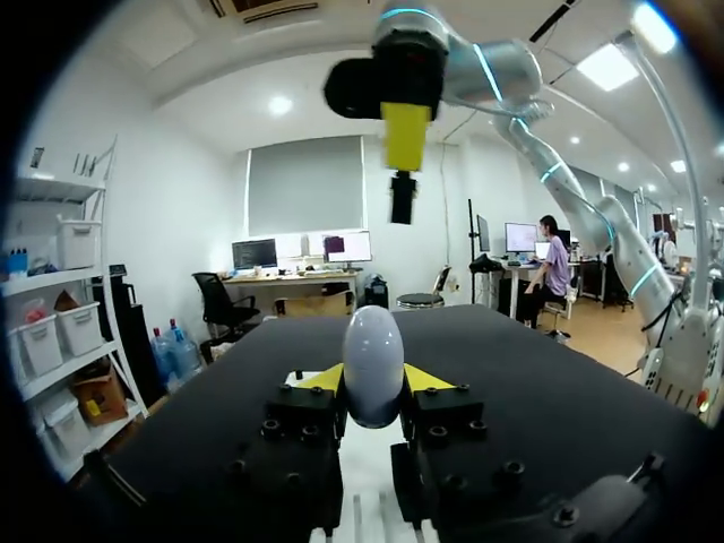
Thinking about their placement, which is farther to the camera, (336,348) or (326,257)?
(326,257)

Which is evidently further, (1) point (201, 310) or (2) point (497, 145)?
(2) point (497, 145)

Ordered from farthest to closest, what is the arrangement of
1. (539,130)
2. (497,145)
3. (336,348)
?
(497,145), (539,130), (336,348)

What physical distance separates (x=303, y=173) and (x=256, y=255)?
120.8 cm

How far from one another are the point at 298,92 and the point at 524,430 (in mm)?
2549

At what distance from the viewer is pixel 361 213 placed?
9.482 feet

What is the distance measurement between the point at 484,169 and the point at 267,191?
291.6 cm

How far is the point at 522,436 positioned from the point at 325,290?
2.262 metres

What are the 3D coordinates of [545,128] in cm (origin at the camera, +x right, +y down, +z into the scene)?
(215.5, -184.6, 194.9)

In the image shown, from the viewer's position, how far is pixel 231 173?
274.6 centimetres

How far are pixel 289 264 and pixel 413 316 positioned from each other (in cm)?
251.7

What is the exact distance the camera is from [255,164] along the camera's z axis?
9.091 ft

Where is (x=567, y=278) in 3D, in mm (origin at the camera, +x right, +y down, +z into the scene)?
(1827, 25, 1696)

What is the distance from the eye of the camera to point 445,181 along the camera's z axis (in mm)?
2887

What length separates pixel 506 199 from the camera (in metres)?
2.762

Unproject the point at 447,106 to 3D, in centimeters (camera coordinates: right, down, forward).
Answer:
(80.1, -182.7, 200.7)

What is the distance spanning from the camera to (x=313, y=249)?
2911 millimetres

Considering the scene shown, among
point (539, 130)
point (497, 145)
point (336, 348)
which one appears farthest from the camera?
point (497, 145)

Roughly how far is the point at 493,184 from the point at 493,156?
1.417 feet

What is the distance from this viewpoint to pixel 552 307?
2.136 meters

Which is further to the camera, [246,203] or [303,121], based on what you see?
[246,203]

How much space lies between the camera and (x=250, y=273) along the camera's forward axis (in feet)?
8.260

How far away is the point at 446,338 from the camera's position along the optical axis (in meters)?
0.457
